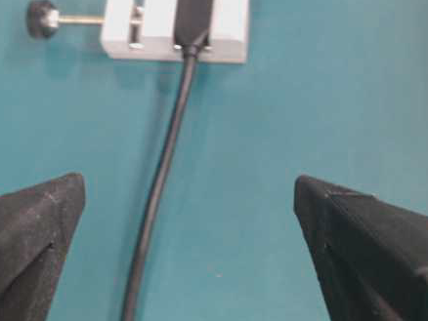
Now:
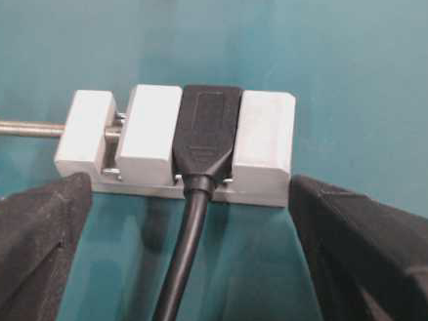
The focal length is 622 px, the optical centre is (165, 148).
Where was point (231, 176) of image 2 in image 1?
[209, 45]
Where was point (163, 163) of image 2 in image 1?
[168, 39]
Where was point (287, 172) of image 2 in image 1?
[243, 42]
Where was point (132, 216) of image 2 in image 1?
[149, 73]
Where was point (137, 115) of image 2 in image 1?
[149, 9]
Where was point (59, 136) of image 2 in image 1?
[101, 24]
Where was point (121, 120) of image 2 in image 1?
[140, 12]
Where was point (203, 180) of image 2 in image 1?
[192, 48]
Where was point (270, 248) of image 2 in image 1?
[235, 88]
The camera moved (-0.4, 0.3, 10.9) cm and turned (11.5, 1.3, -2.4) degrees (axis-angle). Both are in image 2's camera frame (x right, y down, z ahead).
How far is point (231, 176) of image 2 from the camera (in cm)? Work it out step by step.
Same point in image 1: (209, 45)
Lens distortion: small
Corrected for the turn = (209, 45) rotated by (-11.5, -1.3, 2.4) degrees = (196, 172)
Shift in x = 196 − 231 = -35 px
Pixels from centre = 196 − 165 = 31 px
Depth = (focal length × move right − pixels from centre × move ahead) / shift = (622 × (-0.4) − 31 × 10.9) / (-35) = (-248.8 − 337.9) / (-35) = -586.7 / (-35) = 16.8 cm
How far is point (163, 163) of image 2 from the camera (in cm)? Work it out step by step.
Same point in image 1: (168, 39)
Lens distortion: small
Corrected for the turn = (168, 39) rotated by (-11.5, -1.3, 2.4) degrees = (156, 165)
Shift in x = 156 − 163 = -7 px, too small to triangulate
Depth ≈ 16.3 cm
